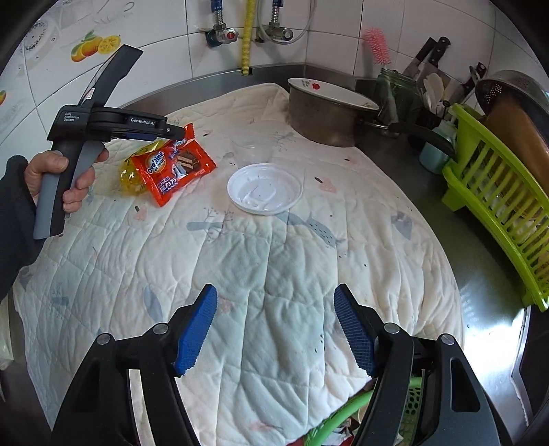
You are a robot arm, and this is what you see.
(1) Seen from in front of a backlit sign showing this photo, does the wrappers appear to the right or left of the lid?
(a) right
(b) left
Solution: b
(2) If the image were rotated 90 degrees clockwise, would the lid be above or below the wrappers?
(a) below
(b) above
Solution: a
